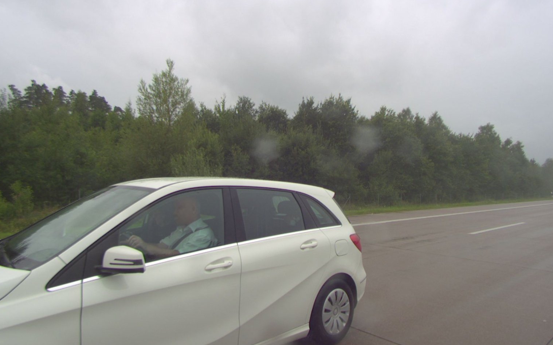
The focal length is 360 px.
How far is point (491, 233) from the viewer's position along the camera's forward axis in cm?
1147

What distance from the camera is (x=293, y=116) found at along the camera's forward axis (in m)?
51.4

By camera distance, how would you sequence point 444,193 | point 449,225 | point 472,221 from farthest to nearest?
point 444,193, point 472,221, point 449,225

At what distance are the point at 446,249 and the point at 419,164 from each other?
44951 mm

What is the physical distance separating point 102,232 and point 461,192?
65.7 metres

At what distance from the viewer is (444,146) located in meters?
58.9

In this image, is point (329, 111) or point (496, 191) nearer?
point (329, 111)

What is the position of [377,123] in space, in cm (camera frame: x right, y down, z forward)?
(1551, -729, 5687)

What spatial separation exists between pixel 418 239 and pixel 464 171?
5958 cm

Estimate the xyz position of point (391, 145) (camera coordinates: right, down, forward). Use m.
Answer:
(16.53, -3.75, 52.98)

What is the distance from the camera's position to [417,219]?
52.5ft

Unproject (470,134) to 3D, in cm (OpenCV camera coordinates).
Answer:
(3526, -667, 6775)

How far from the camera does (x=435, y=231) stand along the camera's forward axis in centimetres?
1187

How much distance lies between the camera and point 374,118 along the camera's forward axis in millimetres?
56652

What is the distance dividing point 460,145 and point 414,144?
16519mm

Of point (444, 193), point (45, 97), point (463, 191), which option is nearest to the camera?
point (45, 97)

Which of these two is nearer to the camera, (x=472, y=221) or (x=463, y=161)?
(x=472, y=221)

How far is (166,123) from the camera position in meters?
23.3

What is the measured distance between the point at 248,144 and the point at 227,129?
2.28 m

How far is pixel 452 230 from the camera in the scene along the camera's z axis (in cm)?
1207

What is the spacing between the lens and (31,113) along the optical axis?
21352mm

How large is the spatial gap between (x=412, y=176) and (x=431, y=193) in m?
8.05

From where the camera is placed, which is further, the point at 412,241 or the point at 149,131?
the point at 149,131
